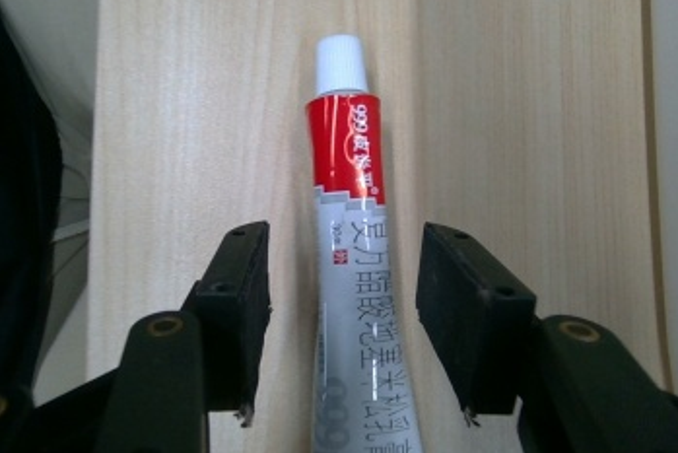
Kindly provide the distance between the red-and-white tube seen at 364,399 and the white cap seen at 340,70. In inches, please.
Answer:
Roughly 3.5 in.
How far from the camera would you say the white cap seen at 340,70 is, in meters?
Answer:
Estimated at 0.114 m.
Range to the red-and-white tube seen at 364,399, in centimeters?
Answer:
The camera is 11.3 cm from the red-and-white tube seen at 364,399.
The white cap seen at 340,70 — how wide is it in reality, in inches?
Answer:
Best guess: 0.5 in.
